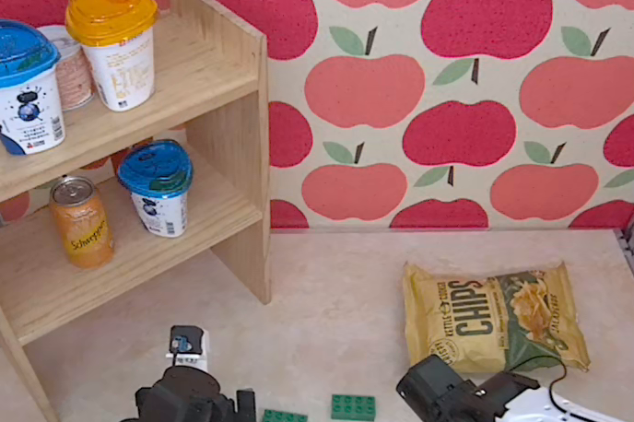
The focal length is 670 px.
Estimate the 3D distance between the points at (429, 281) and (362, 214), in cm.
22.4
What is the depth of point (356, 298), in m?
1.15
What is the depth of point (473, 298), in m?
1.04
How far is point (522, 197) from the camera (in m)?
1.23
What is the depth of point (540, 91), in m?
1.05
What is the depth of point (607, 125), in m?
1.11
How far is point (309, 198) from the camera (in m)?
1.22
